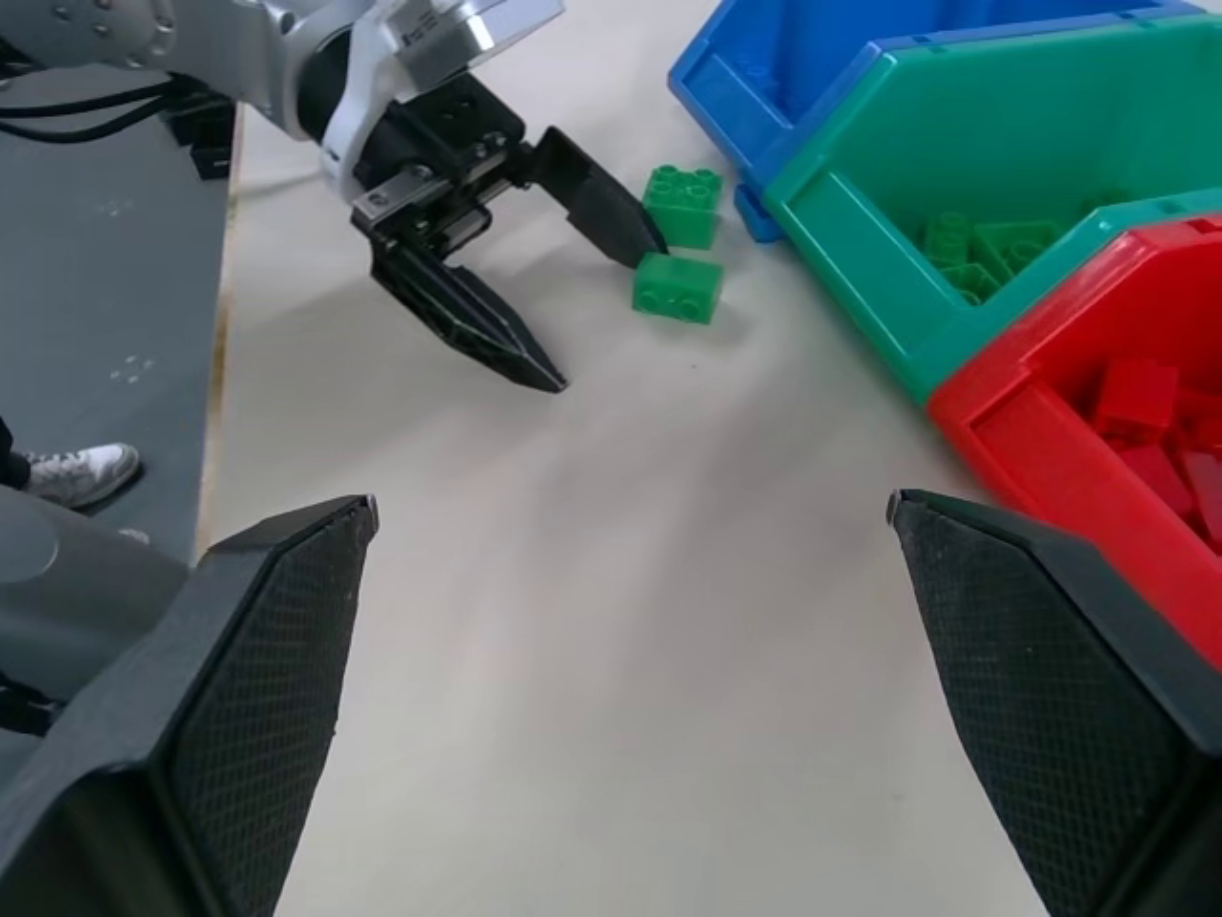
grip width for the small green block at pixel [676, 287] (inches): 0.9
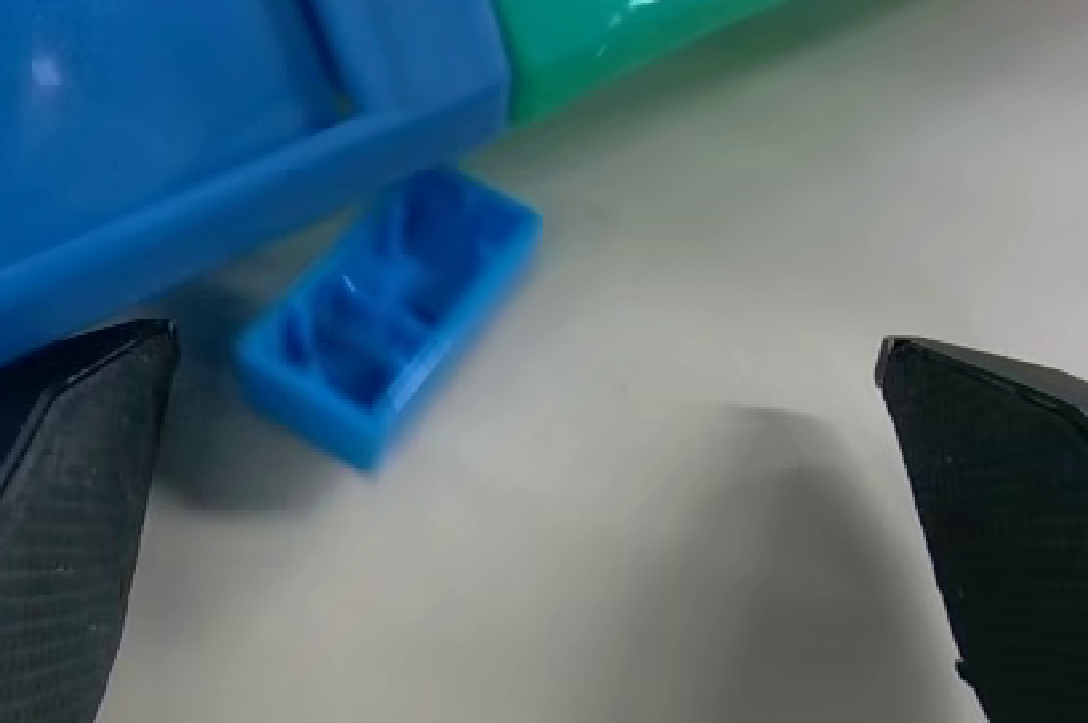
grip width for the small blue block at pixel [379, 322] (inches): 0.6
